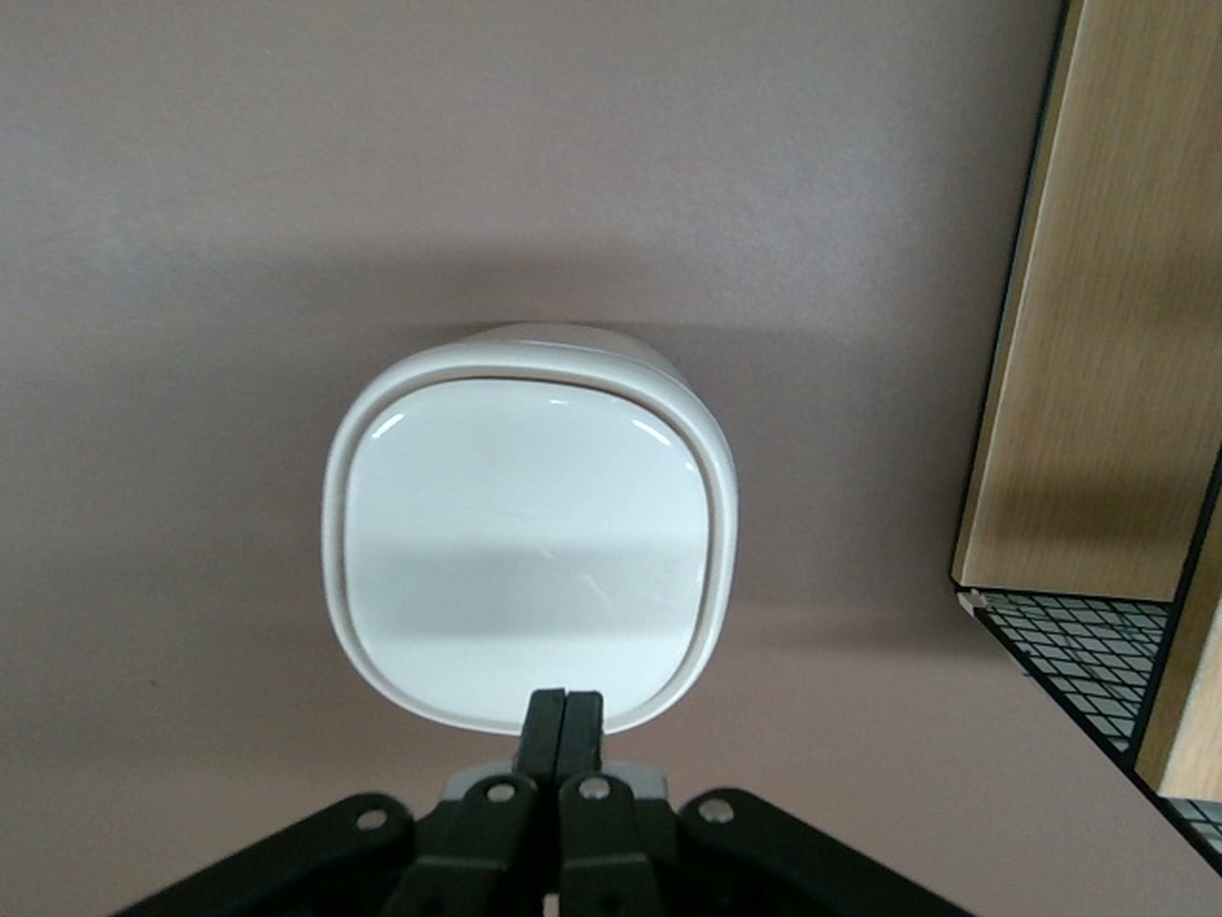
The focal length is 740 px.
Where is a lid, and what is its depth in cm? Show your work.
Position in the image: (524, 530)
Edges: (325, 554), (724, 554)
Span in the image = 724 − 325 = 399 px
Real span ≈ 12.5 cm
Depth = focal length × real span ÷ span in the image = 740 × 12.5 ÷ 399 = 23.2 cm
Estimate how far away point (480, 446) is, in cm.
21.8
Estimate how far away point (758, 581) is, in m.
0.377
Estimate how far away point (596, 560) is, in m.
0.227
